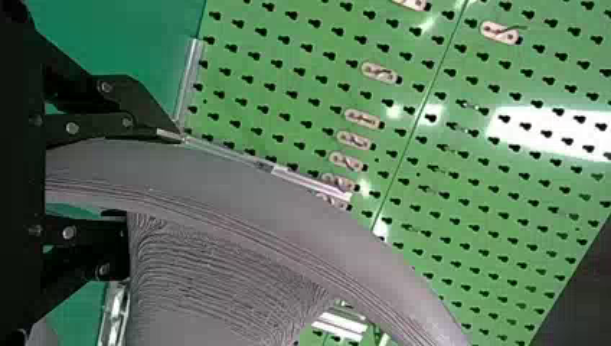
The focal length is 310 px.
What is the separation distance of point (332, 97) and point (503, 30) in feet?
1.21

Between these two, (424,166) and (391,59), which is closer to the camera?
(391,59)

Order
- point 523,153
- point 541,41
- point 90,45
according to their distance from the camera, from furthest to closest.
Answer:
point 523,153
point 541,41
point 90,45

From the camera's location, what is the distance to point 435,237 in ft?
2.40

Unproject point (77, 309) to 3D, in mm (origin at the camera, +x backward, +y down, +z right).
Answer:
(-541, 235, -400)

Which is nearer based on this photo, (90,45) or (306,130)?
(90,45)

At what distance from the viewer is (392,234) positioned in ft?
2.40

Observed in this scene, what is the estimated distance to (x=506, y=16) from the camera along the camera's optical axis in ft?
2.02

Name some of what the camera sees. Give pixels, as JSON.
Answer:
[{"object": "wheel", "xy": [216, 180]}]

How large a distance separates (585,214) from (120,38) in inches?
38.53

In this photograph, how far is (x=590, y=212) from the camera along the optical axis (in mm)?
703

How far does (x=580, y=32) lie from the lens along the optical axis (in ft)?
2.03

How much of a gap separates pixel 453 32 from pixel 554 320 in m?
0.82

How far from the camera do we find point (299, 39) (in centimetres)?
64.0

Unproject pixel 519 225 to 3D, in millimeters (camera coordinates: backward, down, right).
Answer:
(-717, 117, 499)

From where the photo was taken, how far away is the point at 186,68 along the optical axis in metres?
0.65

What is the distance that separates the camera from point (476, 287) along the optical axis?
0.76m

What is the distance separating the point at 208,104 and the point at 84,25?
0.32 m
